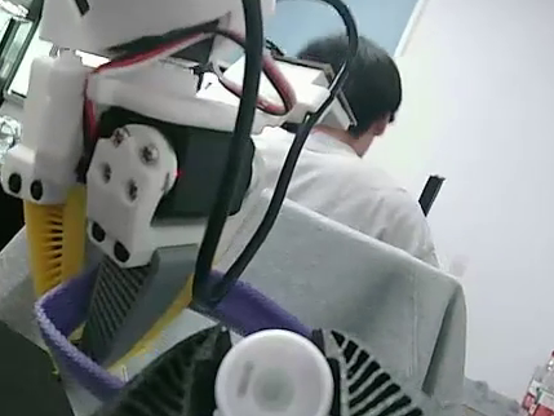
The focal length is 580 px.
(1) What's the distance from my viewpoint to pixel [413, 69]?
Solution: 2261 millimeters
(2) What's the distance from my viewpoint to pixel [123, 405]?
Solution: 97 millimeters
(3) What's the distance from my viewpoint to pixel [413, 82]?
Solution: 2250 millimeters
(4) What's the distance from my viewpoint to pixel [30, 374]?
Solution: 473 millimeters
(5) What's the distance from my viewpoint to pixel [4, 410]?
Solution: 404 millimeters
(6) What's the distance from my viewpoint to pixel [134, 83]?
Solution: 156 millimeters
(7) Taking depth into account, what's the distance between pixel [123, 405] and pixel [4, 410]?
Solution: 362 millimeters
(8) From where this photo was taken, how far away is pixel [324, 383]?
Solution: 111 millimeters
